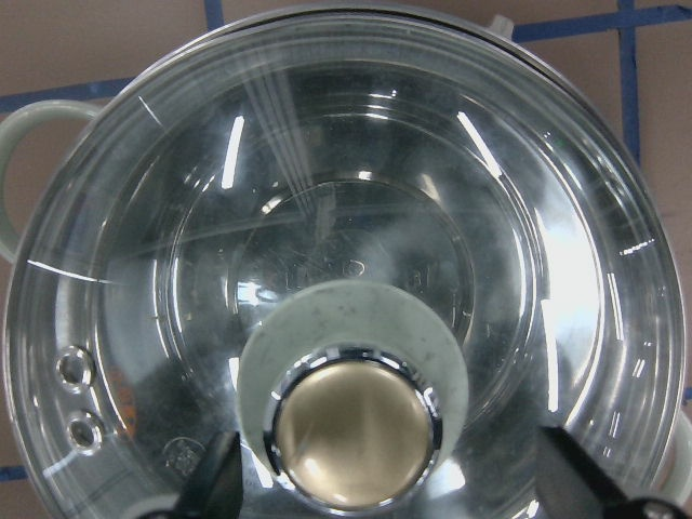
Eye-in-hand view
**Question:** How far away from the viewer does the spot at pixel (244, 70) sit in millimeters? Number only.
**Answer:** 179

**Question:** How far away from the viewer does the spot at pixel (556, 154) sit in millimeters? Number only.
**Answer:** 184

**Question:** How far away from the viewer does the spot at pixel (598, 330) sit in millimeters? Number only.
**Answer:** 198

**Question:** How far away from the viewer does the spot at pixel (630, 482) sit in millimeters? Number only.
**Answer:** 186

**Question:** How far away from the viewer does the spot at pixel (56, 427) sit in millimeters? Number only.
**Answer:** 186

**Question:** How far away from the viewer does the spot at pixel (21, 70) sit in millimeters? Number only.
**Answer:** 300

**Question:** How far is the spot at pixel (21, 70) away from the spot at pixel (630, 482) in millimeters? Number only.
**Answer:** 380

